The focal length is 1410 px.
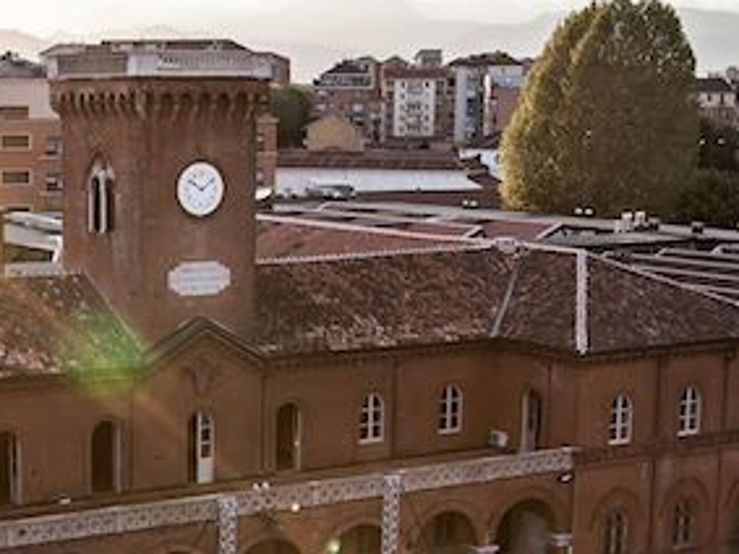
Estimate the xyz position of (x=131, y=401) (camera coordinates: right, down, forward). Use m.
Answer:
(-6.51, 3.42, 38.30)

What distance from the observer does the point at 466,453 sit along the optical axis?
45043 mm

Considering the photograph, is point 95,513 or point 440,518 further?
point 440,518

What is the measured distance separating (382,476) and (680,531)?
39.3 ft

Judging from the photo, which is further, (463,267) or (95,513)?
(463,267)

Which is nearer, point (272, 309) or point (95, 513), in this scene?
point (95, 513)

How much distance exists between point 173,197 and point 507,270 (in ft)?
41.7

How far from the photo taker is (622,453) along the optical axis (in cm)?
4475

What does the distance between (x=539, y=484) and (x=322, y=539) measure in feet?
25.2

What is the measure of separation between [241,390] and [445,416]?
7.58 metres

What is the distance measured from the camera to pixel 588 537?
4447 centimetres

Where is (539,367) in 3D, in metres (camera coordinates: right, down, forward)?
(5.07, 2.75, 44.36)

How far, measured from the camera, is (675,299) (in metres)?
47.1

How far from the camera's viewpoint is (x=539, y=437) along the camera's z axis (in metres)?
44.8

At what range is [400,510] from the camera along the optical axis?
133 feet

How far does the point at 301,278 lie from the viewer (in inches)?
1716

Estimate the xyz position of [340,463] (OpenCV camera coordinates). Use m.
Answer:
(-0.89, 5.56, 42.34)

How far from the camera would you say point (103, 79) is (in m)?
39.2

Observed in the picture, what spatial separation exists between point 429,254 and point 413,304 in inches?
110

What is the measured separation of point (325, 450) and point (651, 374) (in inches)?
414

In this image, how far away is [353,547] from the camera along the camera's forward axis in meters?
42.9
